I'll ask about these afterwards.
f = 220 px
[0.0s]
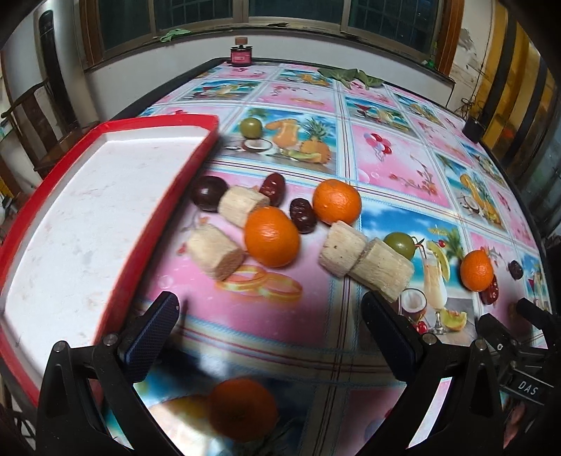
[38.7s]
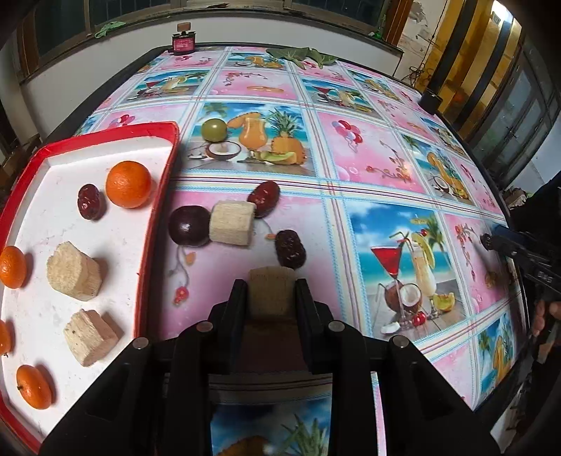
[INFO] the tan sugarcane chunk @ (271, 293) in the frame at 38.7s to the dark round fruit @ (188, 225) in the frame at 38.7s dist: 6.4 centimetres
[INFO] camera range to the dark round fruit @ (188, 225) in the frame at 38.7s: 12.5 centimetres
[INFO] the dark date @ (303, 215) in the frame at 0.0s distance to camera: 14.6 centimetres
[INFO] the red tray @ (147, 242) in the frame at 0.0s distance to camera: 11.9 centimetres
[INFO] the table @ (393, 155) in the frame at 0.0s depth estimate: 22.8 centimetres
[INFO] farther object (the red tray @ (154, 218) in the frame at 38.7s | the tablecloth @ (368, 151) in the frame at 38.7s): the tablecloth
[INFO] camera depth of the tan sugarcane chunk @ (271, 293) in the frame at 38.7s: 10.8 centimetres
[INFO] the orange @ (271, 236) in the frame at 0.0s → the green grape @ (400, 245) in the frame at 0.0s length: 8.9 centimetres
